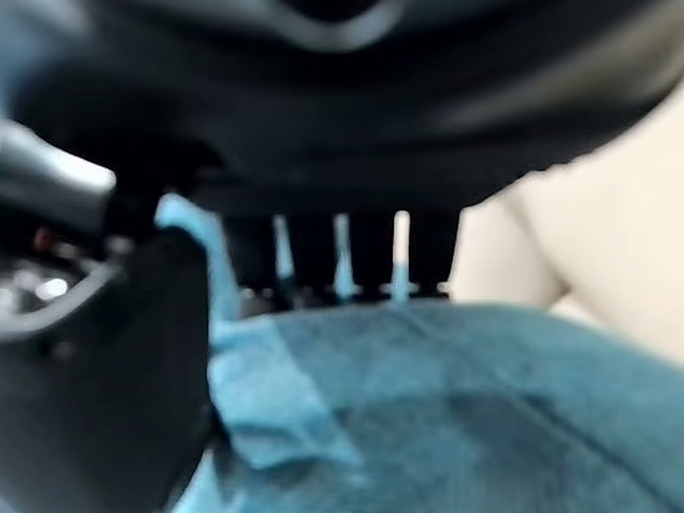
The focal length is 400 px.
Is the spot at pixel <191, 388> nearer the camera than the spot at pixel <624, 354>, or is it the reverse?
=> The spot at pixel <191, 388>
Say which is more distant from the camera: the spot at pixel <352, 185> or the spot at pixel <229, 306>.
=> The spot at pixel <229, 306>
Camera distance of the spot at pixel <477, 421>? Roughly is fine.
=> About 0.09m
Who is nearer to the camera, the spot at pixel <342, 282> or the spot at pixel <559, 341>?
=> The spot at pixel <559, 341>
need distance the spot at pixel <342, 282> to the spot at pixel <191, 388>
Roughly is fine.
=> About 0.06m
